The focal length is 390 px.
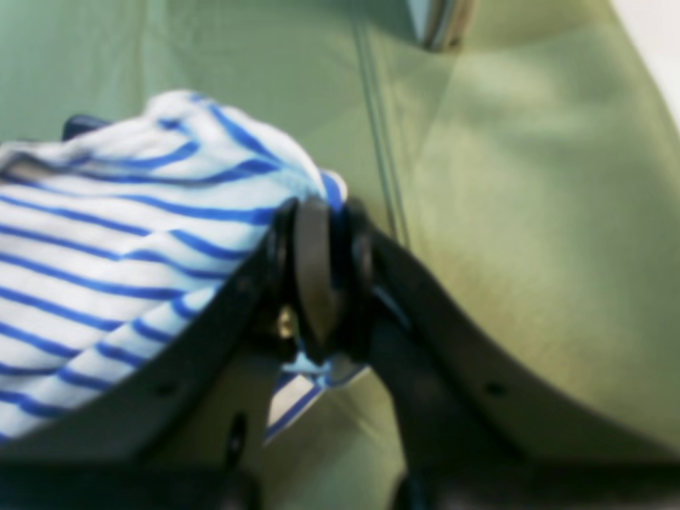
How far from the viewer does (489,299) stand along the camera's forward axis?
0.201m

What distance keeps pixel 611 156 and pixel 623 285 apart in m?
0.073

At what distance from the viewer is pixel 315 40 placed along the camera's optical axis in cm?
25.8

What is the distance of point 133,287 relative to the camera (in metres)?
0.183

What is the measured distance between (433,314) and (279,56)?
9.27 inches

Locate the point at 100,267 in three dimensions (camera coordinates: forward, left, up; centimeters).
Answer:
(18.8, 11.8, -0.6)

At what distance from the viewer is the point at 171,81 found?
25.0 cm

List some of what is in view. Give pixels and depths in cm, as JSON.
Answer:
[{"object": "t-shirt", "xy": [37, 270], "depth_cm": 19.0}]

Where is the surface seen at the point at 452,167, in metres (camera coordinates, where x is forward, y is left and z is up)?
(0.225, -0.065, 0.051)

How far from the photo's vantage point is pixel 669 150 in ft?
0.700

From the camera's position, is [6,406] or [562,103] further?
[562,103]

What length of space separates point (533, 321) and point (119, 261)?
20.8cm

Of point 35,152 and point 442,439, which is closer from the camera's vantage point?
point 442,439

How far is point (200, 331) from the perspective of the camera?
0.240 ft

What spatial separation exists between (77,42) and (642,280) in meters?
0.375

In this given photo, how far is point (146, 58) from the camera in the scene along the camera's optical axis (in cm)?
25.6

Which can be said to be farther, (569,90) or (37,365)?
(569,90)

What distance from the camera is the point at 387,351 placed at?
89mm
